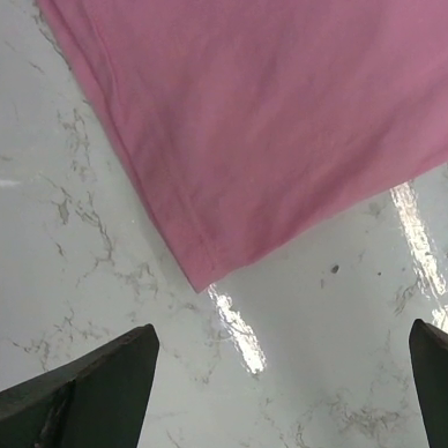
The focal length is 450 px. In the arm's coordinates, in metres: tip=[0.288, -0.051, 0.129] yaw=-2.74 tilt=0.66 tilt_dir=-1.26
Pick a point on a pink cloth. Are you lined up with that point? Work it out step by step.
Pink cloth: pixel (254, 116)
Where the gripper would land, going straight down: (269, 265)
Error right in the picture ≈ -0.007 m
Error up in the picture ≈ 0.083 m
Picture right, in the arm's axes = (cos(yaw), sin(yaw)) = (cos(-2.74), sin(-2.74)) = (-0.920, -0.391)
Picture up, in the arm's axes = (-sin(yaw), cos(yaw)) = (0.391, -0.920)
Move = error right * picture right + error up * picture up = -0.007 * (-0.920, -0.391) + 0.083 * (0.391, -0.920) = (0.039, -0.074) m
Goal = tip + move = (0.288, -0.051) + (0.039, -0.074) = (0.327, -0.125) m
Distance to move = sqrt(0.039^2 + (-0.074)^2) = 0.084 m
Lined up (within 0.02 m)? 0.084 >= 0.02, so no
